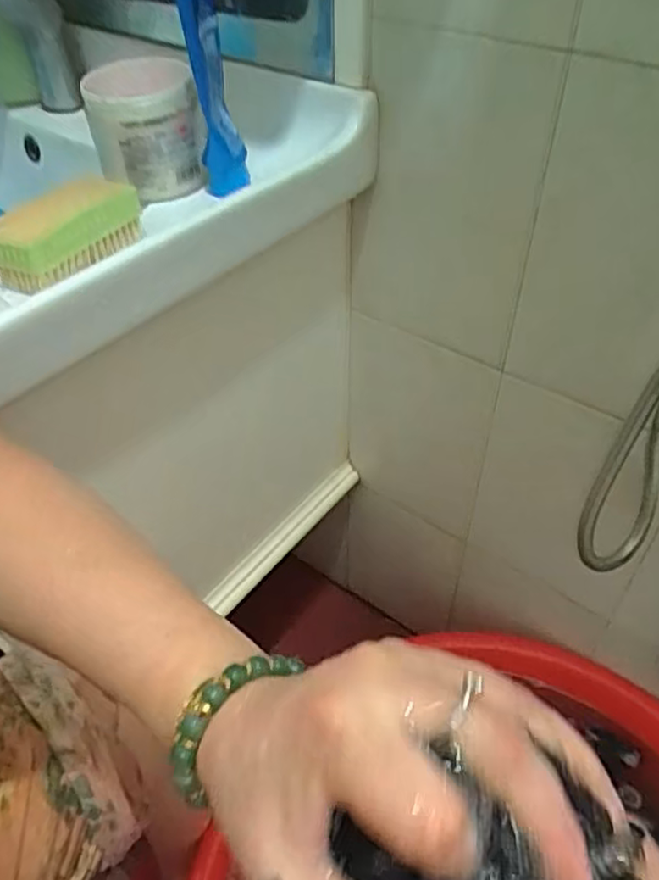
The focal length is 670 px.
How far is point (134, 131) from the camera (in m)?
0.56
